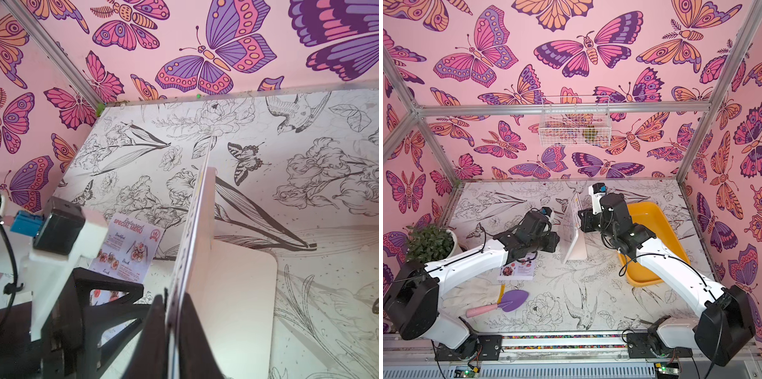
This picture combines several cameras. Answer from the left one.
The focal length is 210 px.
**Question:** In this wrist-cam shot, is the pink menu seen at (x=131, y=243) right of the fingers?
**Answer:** No

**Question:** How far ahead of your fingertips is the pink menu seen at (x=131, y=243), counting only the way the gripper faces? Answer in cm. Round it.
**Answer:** 27 cm

